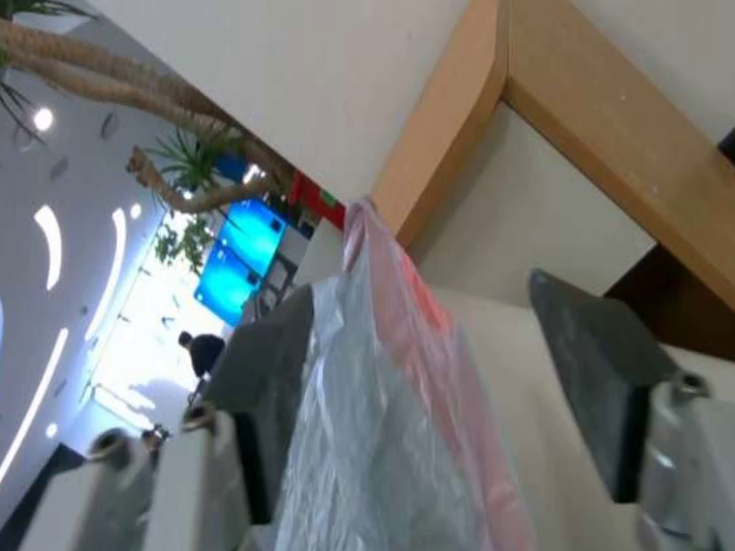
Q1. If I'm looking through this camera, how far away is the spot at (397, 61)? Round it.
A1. 66 centimeters

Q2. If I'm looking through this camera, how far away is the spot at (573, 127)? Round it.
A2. 30 centimeters

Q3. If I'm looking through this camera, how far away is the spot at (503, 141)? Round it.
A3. 31 centimeters

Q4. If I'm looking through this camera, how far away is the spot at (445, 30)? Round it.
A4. 62 centimeters

